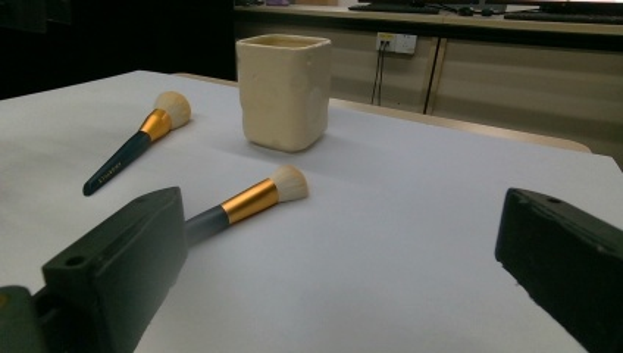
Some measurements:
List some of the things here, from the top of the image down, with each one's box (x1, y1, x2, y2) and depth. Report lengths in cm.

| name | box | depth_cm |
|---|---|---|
| white power socket | [376, 32, 417, 54] | 139.6 |
| beige ceramic cup | [237, 34, 331, 151] | 30.2 |
| makeup brush | [82, 91, 191, 196] | 38.3 |
| makeup brush | [185, 165, 309, 246] | 26.0 |

